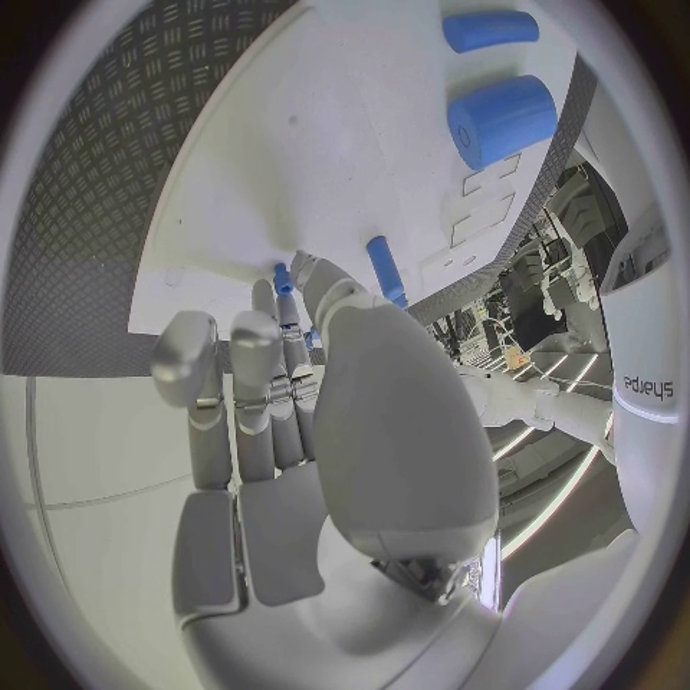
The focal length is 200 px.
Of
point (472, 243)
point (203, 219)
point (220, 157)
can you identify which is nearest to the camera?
point (220, 157)

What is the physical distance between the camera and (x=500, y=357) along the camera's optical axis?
2585 millimetres

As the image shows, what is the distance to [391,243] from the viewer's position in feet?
0.526

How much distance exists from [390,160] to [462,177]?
0.209ft

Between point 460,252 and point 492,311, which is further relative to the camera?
point 492,311

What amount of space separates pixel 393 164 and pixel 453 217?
0.084 meters

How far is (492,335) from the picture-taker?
2609mm

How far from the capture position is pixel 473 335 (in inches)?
91.28

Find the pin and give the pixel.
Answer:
(489, 32)

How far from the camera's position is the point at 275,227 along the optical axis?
10.9cm

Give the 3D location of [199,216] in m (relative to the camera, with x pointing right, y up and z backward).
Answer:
(-0.075, 0.055, -0.080)

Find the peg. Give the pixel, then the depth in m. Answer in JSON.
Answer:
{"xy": [387, 270], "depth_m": 0.131}

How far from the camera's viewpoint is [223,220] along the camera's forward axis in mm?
89

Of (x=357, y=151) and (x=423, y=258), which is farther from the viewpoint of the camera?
(x=423, y=258)

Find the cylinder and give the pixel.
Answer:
(499,121)

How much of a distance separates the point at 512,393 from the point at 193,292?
60.0cm

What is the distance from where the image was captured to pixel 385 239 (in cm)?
14.0

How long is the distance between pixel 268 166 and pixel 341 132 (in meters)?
0.037

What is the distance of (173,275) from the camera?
103mm

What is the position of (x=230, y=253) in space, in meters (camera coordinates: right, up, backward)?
(-0.071, 0.048, -0.112)
